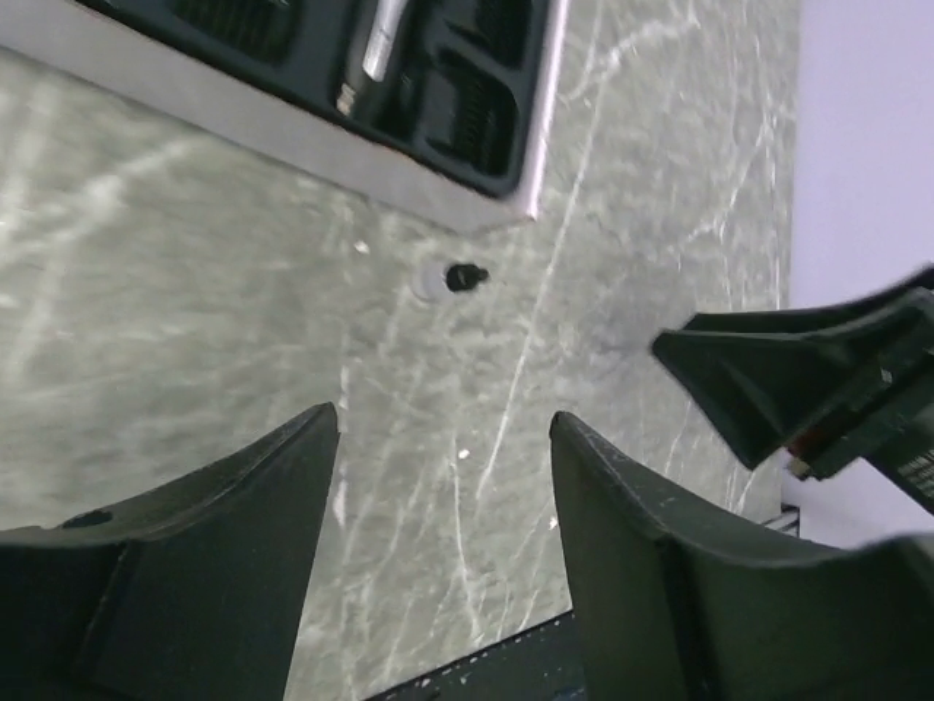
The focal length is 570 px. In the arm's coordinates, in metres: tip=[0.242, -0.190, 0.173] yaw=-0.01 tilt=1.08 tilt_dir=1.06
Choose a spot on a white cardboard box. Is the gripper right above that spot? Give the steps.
White cardboard box: at (56, 32)
Spot straight below the gripper: (226, 390)
Error right in the picture ≈ -0.071 m
Error up in the picture ≈ 0.128 m
Picture right, in the arm's axes = (cos(yaw), sin(yaw)) = (cos(-0.01), sin(-0.01)) = (1.000, -0.010)
Picture up, in the arm's axes = (-sin(yaw), cos(yaw)) = (0.010, 1.000)
Move = error right × picture right + error up × picture up = -0.071 × (1.000, -0.010) + 0.128 × (0.010, 1.000) = (-0.070, 0.129) m
Goal = tip + move = (0.242, -0.190) + (-0.070, 0.129) = (0.172, -0.061) m
Length of the move = √((-0.070)² + 0.129²) = 0.147 m
Lined up (within 0.02 m)? 0.147 ≥ 0.02, so no
